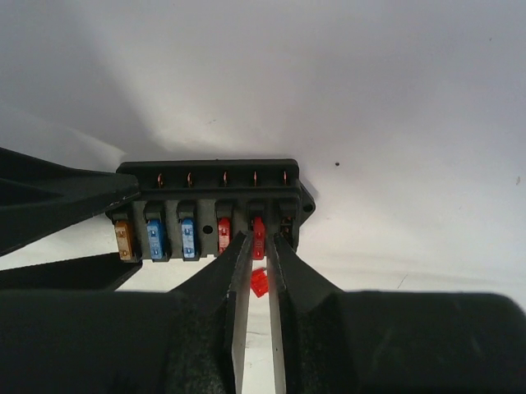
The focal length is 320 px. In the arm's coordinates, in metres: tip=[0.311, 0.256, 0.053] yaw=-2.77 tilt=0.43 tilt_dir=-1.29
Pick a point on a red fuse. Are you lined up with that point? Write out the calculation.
Red fuse: pixel (258, 254)
Spot straight below the gripper: (253, 229)
Offset right in the image ≈ 0.003 m
Offset up in the image ≈ -0.013 m
Image right, in the arm's axes = (cos(yaw), sin(yaw)) = (cos(-2.77), sin(-2.77)) = (-0.932, -0.363)
Image up, in the arm's axes = (-sin(yaw), cos(yaw)) = (0.363, -0.932)
Move = offset right · image right + offset up · image up = 0.003 · (-0.932, -0.363) + (-0.013) · (0.363, -0.932) = (-0.008, 0.011) m
Target = tip + move = (0.311, 0.256) + (-0.008, 0.011) = (0.303, 0.267) m
Length of the move = √((-0.008)² + 0.011²) = 0.014 m
Lined up (within 0.02 m)? 0.014 < 0.02, so yes
